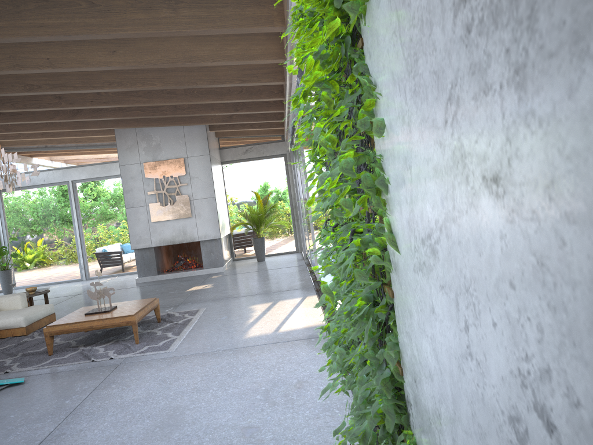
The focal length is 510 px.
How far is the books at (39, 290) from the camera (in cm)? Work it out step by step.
Opposite edges: (26, 291), (49, 288)
Actual span: about 39.8 cm
Span in the image = sqrt((49 - 26)^2 + (291 - 288)^2) = 23 px
Distance = focal length * actual span / span in the image = 510 * 39.8 / 23 = 882.5 cm
